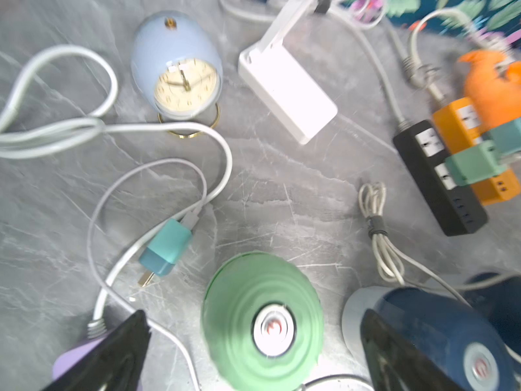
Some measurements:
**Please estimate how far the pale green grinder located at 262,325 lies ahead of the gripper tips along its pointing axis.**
Approximately 2.2 cm.

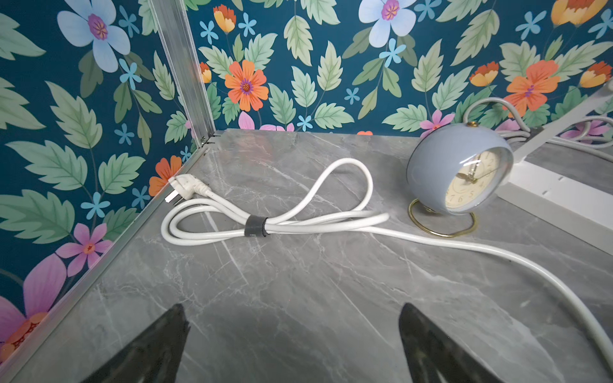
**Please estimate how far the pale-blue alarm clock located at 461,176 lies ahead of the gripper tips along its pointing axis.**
Approximately 12.6 cm.

